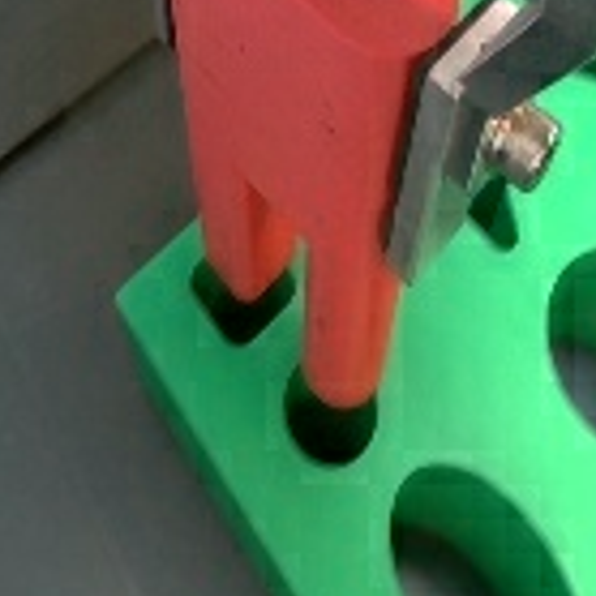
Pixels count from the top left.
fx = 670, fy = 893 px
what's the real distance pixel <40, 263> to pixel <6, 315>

Somewhere around 2.0 cm.

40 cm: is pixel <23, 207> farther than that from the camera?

No.

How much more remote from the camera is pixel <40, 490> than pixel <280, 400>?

Just about 3.7 cm.

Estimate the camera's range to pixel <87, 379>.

It's roughly 24.7 cm from the lens.

